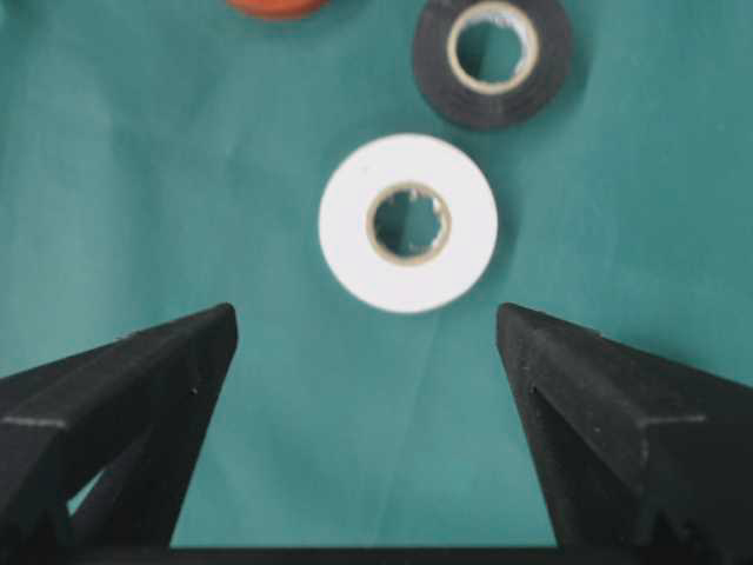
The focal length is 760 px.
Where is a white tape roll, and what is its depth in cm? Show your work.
Location: (406, 161)
Endpoints: (319, 223), (497, 223)
Apparent size = 497 − 319 = 178 px
Actual size ≈ 7.4 cm
Distance from the camera = focal length × actual size / apparent size = 760 × 7.4 / 178 = 31.6 cm
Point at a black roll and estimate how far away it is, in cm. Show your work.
Location: (455, 99)
Endpoints: (413, 64), (570, 64)
Apparent size = 570 − 413 = 157 px
Actual size ≈ 6.3 cm
Distance from the camera = focal length × actual size / apparent size = 760 × 6.3 / 157 = 30.5 cm
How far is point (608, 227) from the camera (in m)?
0.335
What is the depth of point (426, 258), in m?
0.323
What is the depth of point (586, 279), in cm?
33.8
